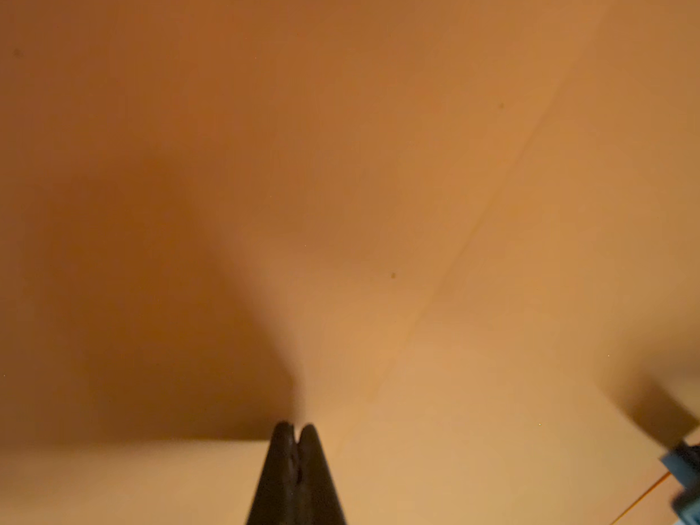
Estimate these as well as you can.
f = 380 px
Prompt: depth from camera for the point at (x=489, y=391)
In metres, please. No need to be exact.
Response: About 0.13 m

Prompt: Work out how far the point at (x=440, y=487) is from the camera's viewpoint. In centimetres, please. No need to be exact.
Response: About 15 cm

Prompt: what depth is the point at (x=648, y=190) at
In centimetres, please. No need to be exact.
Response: About 11 cm

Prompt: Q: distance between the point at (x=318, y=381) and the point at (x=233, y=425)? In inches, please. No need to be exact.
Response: About 1 in

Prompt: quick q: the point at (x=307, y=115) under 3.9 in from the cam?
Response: Yes

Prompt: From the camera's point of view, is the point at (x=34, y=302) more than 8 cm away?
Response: No

